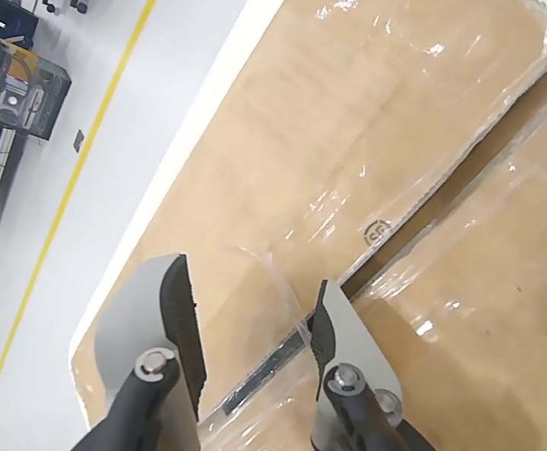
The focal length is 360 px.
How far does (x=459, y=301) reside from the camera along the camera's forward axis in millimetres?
110

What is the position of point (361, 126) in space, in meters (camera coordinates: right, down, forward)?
(0.032, -0.035, 0.141)

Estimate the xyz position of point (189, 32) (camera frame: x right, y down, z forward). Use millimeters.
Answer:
(-376, -853, 1728)

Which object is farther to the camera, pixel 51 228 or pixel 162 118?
pixel 51 228

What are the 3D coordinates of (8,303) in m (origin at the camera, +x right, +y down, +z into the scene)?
(-2.121, 0.596, 2.667)

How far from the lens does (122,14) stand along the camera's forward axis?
2.217 metres

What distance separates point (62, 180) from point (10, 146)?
973mm

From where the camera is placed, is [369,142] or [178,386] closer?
[178,386]

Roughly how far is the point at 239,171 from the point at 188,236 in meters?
0.043

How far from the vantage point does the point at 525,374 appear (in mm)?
95

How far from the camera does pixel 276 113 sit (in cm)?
16.8

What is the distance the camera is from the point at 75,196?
2166 millimetres

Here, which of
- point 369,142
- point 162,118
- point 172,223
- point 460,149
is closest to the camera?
point 460,149

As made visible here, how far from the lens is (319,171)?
0.148m

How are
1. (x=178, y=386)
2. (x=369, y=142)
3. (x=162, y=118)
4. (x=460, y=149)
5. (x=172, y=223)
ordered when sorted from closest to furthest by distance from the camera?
(x=178, y=386)
(x=460, y=149)
(x=369, y=142)
(x=172, y=223)
(x=162, y=118)

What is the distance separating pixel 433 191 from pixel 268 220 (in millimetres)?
66

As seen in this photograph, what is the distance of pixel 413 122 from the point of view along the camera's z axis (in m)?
0.129

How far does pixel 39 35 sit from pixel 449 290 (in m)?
4.114

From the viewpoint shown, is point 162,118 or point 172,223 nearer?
point 172,223

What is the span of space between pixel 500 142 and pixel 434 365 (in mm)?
69

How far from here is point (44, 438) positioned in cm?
189.2

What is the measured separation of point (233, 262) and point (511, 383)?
0.113 metres

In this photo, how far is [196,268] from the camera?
18.0cm
